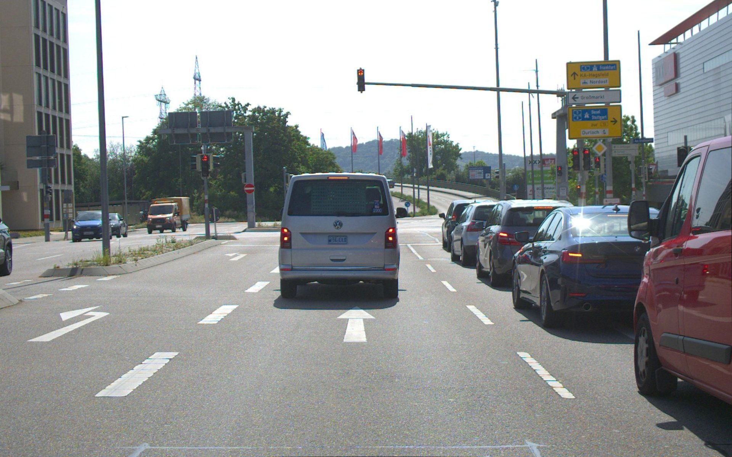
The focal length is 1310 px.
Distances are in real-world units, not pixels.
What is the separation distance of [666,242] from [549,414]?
1.75 m

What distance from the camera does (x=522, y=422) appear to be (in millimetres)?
8937

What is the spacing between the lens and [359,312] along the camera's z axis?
17775 mm

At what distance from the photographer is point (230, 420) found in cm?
894

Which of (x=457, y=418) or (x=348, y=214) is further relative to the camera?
(x=348, y=214)

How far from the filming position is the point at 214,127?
7391 centimetres

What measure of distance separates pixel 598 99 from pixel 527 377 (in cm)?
3792

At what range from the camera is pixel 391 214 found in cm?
1961

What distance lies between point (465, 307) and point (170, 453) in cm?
1114

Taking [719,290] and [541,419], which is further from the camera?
[541,419]

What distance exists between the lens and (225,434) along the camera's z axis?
8.50 meters

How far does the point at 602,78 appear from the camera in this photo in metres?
48.0

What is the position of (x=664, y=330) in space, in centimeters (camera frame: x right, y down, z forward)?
(223, 78, 965)

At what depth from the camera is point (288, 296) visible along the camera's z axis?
68.4 ft

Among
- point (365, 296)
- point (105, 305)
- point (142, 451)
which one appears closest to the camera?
point (142, 451)

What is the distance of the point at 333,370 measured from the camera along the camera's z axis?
461 inches

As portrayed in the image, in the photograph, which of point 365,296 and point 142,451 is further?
point 365,296

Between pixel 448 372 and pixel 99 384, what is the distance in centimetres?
302

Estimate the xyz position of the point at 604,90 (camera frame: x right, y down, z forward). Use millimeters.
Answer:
(8844, -4857, 47956)

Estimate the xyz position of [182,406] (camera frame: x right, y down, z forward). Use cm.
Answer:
(-133, 134, 963)

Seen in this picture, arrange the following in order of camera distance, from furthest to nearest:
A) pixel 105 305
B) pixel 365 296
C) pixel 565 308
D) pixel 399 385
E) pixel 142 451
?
1. pixel 365 296
2. pixel 105 305
3. pixel 565 308
4. pixel 399 385
5. pixel 142 451

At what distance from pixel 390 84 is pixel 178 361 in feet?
121

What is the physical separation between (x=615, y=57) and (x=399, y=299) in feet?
104
